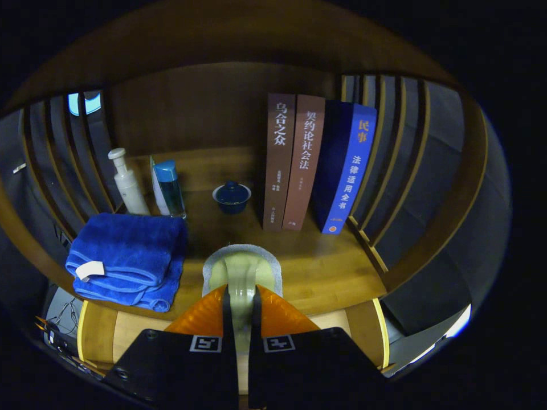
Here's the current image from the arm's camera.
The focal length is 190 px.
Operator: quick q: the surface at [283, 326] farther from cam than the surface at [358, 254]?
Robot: No
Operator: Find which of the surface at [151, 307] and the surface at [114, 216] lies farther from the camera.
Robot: surface at [114, 216]
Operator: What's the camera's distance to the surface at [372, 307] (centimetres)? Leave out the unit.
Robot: 23.2
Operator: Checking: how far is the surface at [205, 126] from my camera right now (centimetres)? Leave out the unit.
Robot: 34.0
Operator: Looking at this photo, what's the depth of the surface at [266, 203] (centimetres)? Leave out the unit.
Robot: 30.5
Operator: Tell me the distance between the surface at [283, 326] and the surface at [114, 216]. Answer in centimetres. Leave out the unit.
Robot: 31.5
